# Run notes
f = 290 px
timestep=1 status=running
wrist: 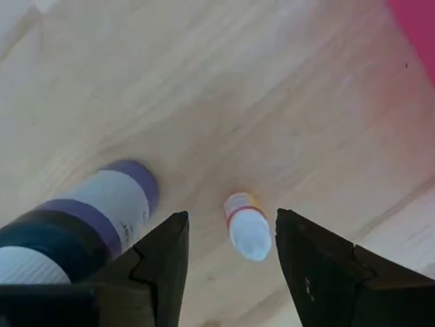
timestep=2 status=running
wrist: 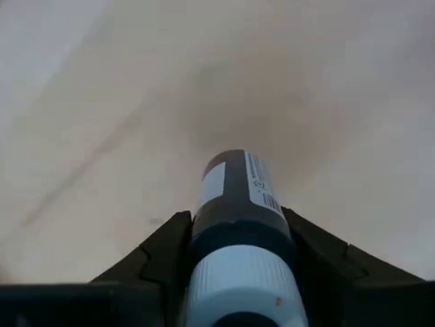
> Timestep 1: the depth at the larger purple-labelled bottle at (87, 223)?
8.9 cm
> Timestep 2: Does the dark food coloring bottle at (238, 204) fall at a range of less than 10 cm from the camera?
Yes
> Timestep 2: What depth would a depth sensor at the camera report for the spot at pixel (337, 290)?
6.4 cm
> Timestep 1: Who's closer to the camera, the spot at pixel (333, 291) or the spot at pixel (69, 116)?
The spot at pixel (333, 291)
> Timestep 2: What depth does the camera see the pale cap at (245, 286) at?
6.0 cm
